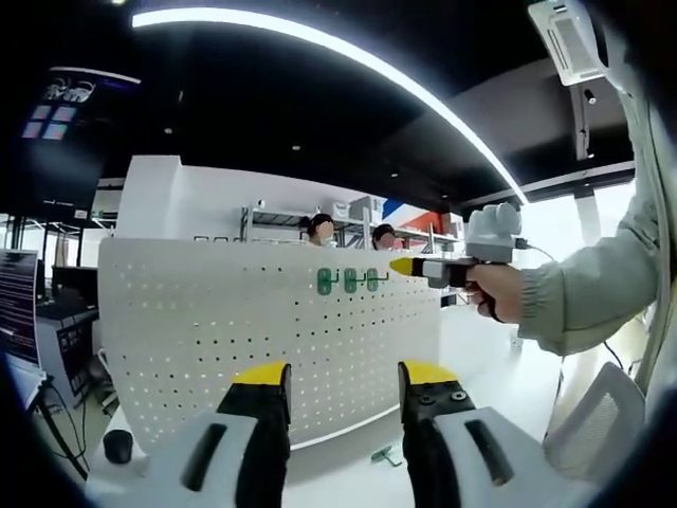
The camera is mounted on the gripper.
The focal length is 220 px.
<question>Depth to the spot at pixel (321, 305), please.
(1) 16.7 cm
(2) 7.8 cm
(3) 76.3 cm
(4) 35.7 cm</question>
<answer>4</answer>
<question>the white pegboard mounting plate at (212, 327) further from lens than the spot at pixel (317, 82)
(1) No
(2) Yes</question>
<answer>1</answer>
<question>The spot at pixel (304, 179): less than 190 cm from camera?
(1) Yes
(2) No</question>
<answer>2</answer>
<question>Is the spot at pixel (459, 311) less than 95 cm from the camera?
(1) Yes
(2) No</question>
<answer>2</answer>
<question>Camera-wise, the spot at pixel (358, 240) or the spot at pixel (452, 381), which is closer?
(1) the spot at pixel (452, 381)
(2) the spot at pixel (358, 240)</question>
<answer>1</answer>
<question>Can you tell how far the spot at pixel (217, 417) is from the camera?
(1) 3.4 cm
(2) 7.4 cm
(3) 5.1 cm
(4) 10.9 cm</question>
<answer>3</answer>
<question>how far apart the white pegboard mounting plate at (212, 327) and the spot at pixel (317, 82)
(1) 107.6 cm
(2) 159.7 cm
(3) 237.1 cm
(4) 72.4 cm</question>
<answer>3</answer>
